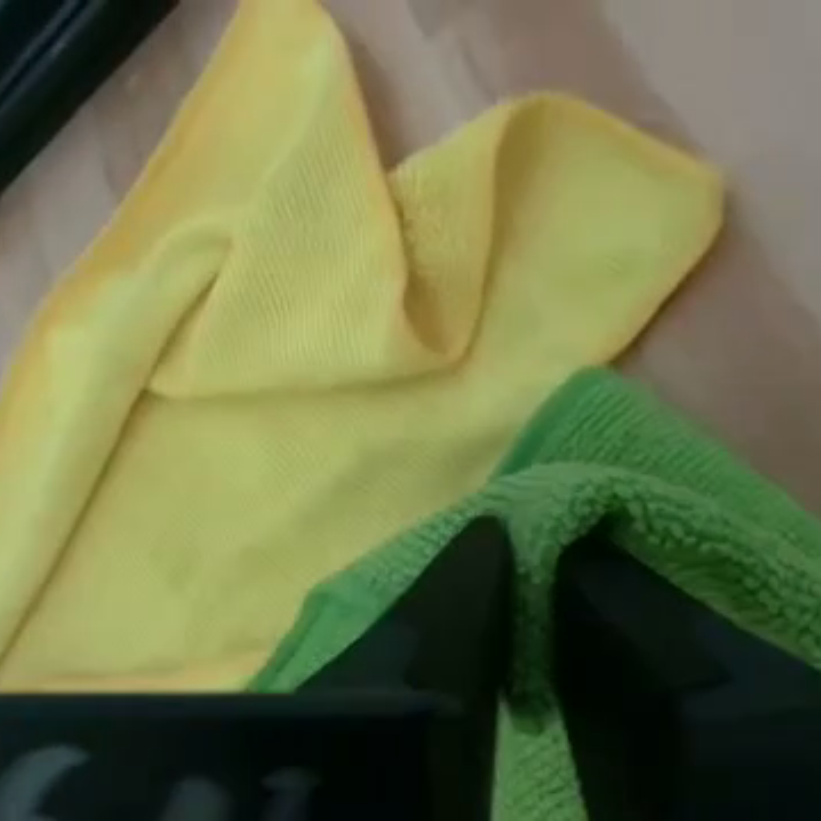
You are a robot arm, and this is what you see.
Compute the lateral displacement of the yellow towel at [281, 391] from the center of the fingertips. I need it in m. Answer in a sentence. To be in line with the yellow towel at [281, 391], the fingertips should slide 0.057m left.
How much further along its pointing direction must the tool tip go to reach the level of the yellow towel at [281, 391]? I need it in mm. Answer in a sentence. The axial distance from the jaws to the yellow towel at [281, 391] is 103mm.
